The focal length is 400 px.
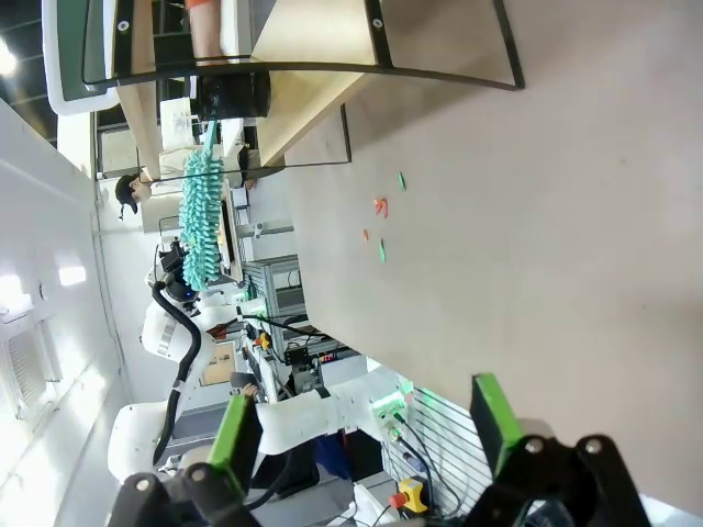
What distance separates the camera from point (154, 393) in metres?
5.856

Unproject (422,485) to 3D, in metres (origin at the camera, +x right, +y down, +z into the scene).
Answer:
(0.176, 0.543, 0.890)

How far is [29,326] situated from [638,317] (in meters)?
3.592

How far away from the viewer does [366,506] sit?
1030 millimetres

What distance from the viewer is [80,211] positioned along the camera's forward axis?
456.6 centimetres

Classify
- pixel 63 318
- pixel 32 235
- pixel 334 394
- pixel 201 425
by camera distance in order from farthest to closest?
1. pixel 201 425
2. pixel 63 318
3. pixel 32 235
4. pixel 334 394

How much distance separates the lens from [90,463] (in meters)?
2.931

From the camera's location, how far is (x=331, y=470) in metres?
2.215

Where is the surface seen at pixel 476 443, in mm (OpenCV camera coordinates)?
(246, 343, 713)

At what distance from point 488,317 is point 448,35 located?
33.5cm

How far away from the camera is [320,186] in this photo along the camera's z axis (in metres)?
0.844

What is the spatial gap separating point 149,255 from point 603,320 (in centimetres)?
640.5

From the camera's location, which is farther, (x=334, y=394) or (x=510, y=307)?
(x=334, y=394)

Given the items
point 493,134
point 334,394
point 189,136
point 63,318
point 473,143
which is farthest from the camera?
point 189,136

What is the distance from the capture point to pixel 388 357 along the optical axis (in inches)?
27.22

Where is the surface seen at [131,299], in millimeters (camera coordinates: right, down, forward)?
(-3525, 447, 5609)

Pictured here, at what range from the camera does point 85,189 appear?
4.894 metres

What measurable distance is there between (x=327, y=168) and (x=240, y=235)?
5.856ft

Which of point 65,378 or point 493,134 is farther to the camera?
point 65,378

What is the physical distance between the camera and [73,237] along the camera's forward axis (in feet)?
13.531

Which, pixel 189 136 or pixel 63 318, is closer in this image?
pixel 63 318

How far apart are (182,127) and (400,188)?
14.779 feet

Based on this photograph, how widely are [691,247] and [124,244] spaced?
6.568 meters
